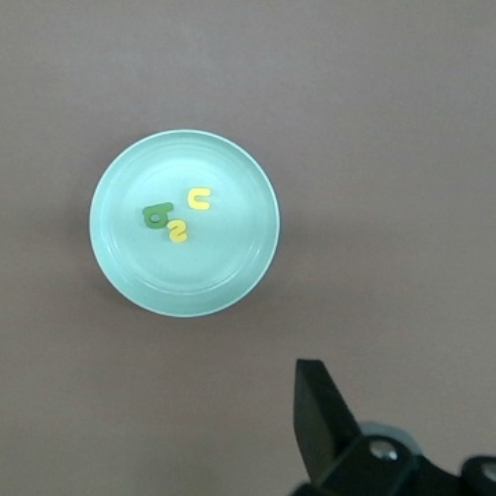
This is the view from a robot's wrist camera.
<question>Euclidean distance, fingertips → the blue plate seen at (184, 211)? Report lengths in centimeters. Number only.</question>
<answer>41.7</answer>
